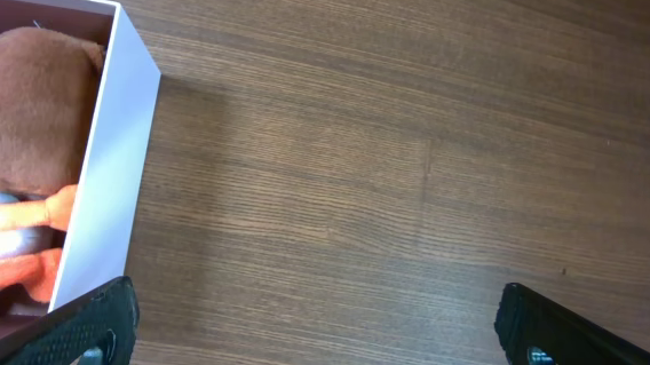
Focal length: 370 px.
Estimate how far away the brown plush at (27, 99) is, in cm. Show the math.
Physical size ≈ 9.6 cm
Opposite edges: (7, 193), (42, 29)
Size in the image = √((42 - 7)² + (193 - 29)²) = 168 px
Depth = focal length × physical size / size in the image = 370 × 9.6 / 168 = 21.1 cm
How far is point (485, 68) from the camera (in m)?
0.355
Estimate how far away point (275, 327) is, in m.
0.272
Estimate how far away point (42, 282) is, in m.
0.214
